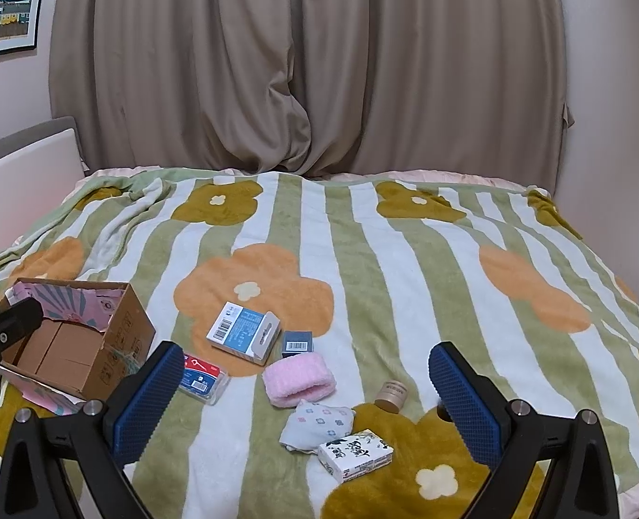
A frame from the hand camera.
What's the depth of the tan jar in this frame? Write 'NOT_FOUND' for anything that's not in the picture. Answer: 299mm
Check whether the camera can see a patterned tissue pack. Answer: yes
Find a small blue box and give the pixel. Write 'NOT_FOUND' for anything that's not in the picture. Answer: [298, 342]
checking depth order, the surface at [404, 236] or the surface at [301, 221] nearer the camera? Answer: the surface at [404, 236]
